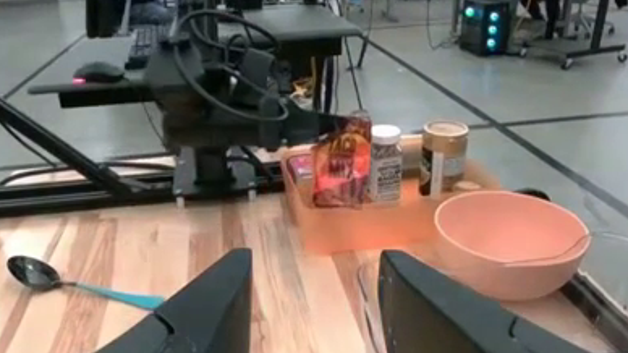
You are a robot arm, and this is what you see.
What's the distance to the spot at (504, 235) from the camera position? 613 mm
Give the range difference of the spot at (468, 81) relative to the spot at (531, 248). 3563 mm
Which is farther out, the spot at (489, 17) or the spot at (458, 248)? the spot at (489, 17)
